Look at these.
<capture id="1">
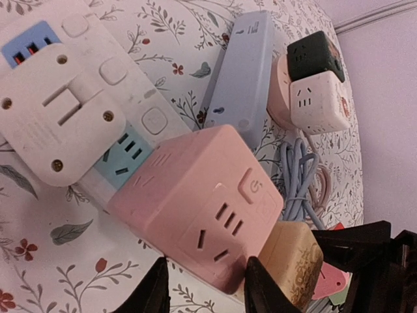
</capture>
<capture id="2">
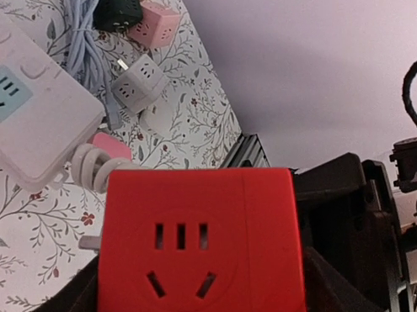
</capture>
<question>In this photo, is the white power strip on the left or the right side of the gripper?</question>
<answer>left</answer>
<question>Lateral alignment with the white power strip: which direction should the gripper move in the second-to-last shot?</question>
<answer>left</answer>
